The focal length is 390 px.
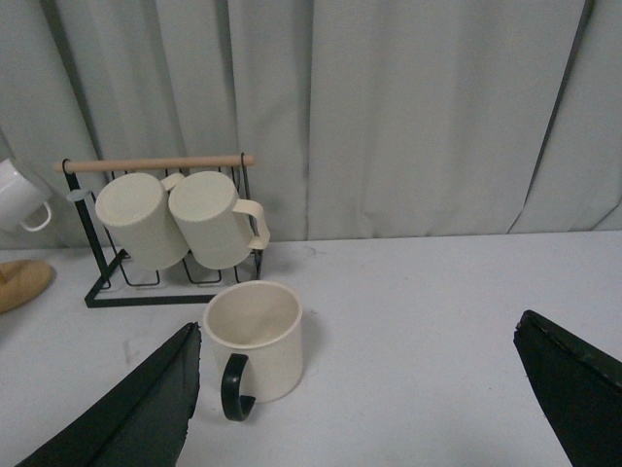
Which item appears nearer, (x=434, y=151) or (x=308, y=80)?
(x=308, y=80)

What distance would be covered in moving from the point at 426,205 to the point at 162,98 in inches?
15.71

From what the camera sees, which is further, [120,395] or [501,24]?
[501,24]

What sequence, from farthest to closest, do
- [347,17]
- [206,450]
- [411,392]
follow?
[347,17], [411,392], [206,450]

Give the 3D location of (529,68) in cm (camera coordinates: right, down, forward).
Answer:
(26.2, -20.4, 46.1)

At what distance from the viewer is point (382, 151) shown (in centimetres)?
52.7

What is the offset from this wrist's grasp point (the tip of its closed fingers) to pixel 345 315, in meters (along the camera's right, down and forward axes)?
(0.035, 0.074, 0.381)

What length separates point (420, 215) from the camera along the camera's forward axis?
1.975 feet

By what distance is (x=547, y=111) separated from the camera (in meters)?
0.489

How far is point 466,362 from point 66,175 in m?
0.515

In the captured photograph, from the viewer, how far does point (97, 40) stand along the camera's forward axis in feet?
1.469

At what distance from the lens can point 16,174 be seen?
0.475 m

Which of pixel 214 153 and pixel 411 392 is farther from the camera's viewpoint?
pixel 214 153

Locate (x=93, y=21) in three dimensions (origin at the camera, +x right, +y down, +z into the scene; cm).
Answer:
(-24.4, -24.3, 43.0)

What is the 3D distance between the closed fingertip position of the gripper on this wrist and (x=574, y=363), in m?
0.051

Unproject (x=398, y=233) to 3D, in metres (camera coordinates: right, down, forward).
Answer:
(0.142, -0.009, 0.627)

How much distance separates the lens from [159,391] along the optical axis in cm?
7.7

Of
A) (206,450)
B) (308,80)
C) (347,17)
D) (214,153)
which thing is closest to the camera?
(206,450)

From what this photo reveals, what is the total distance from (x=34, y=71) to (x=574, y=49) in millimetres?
646

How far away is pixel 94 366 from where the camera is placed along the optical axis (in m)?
0.420

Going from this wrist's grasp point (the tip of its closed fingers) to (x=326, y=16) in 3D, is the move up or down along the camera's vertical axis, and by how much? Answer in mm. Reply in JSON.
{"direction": "up", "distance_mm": 266}

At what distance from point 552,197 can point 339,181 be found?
32.5cm

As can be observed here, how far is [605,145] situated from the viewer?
521 mm

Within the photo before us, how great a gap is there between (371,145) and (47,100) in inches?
16.49

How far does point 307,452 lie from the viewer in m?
0.334

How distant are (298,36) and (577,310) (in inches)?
18.75

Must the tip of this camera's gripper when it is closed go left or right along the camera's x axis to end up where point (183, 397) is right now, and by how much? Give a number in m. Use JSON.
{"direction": "left", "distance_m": 0.037}
